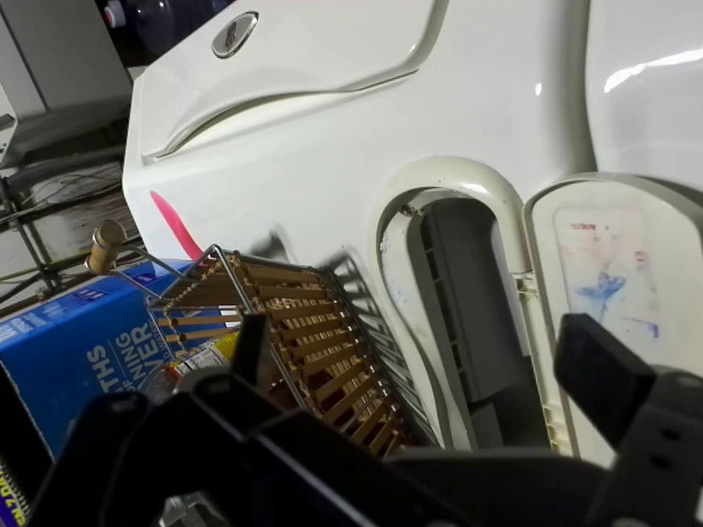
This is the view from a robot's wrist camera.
Q: How much farther from the viewer is the point at (x=142, y=286) than the point @ (x=526, y=285)? Round it.
A: Depth difference is 30 cm.
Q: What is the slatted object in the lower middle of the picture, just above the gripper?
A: A wire-framed basket with wooden slats
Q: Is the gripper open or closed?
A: The gripper is open, with a wide gap between its two black fingers.
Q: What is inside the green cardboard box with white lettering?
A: The cardboard box with white lettering is blue, not green, and its contents can't be seen.
